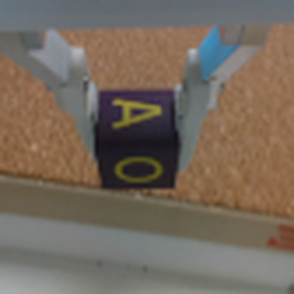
Q: Jaw opening for the purple block in centimetres? Roughly is fine. Answer in JSON.
A: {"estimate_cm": 4}
Q: Camera distance of the purple block in centimetres? Roughly is fine. Answer in JSON.
A: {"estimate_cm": 18}
